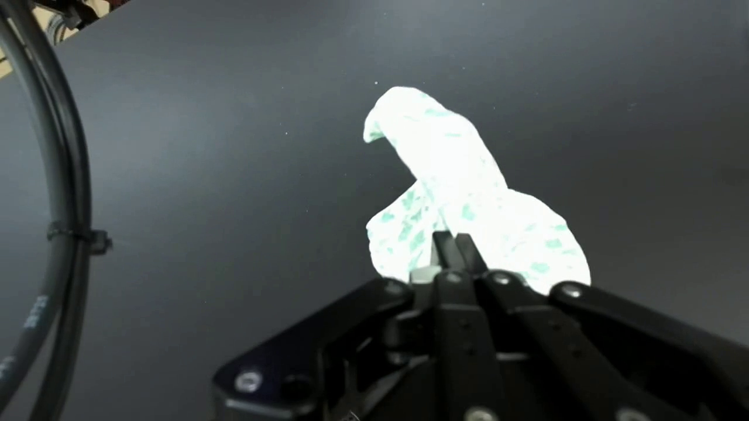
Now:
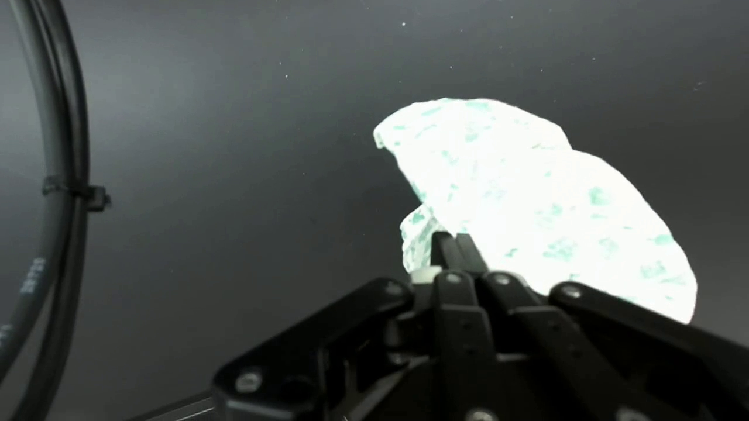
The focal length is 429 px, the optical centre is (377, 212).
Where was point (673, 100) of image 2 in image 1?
[609, 119]
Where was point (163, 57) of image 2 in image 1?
[187, 128]
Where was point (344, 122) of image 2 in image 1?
[335, 165]
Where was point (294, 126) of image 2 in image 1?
[294, 172]
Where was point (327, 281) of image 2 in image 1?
[333, 299]
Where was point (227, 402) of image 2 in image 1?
on the gripper
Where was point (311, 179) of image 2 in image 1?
[312, 214]
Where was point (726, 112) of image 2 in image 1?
[658, 125]
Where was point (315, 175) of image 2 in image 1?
[314, 211]
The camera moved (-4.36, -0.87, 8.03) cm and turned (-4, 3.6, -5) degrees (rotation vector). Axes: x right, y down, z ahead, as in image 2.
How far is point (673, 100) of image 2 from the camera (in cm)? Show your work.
Same point in image 1: (609, 119)
Lens distortion: small
Corrected for the turn = (609, 119) rotated by (4, -3.6, 5) degrees = (587, 110)
Shift in x = 587 - 673 = -86 px
Pixels from centre = 587 - 377 = 210 px
Depth = (focal length * move right - pixels from centre * move ahead) / shift = (429 * (-4.36) - 210 * 8.03) / (-86) = (-1870.44 - 1686.3) / (-86) = -3556.74 / (-86) = 41.4 cm
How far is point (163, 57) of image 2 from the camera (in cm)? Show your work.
Same point in image 1: (187, 128)
Lens distortion: small
Corrected for the turn = (187, 128) rotated by (4, -3.6, 5) degrees = (160, 75)
Shift in y = 75 - 57 = 18 px
Pixels from centre = 75 - 212 = -137 px
Depth = (focal length * move down - pixels from centre * move ahead) / shift = (429 * (-0.87) - (-137) * 8.03) / 18 = (-373.23 - (-1100.11)) / 18 = 726.88 / 18 = 40.4 cm
